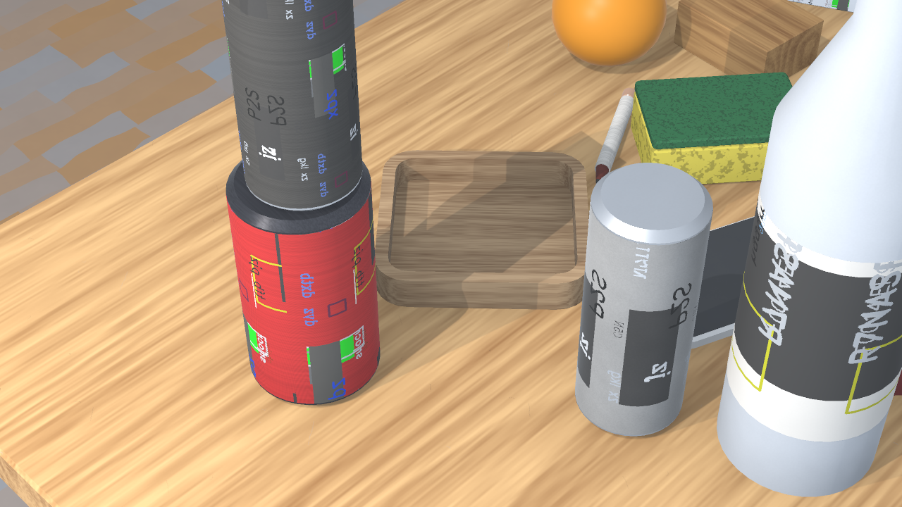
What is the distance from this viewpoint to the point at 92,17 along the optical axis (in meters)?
2.32

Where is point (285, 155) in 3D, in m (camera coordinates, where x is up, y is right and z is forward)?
(0.041, -0.070, 0.617)

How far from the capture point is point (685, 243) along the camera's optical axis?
62.0cm

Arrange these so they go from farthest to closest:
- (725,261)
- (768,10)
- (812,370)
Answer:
(768,10) > (725,261) > (812,370)

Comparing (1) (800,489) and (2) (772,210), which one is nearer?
(2) (772,210)

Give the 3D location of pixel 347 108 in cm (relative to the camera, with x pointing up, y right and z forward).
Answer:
(6.1, -4.4, 61.6)

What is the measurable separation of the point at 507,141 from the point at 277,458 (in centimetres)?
26.9

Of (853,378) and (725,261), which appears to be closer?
(853,378)

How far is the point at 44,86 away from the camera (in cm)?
218.7

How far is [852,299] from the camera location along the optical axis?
591 mm

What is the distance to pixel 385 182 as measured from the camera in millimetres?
817

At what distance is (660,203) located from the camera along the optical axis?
0.63m

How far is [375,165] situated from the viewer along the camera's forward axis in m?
0.86

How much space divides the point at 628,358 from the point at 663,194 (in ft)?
0.27

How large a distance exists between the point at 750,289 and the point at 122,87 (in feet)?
5.56

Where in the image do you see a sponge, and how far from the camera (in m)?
(708, 123), 0.830 m

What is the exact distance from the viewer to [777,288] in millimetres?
608

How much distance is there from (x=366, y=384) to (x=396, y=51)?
28.9cm
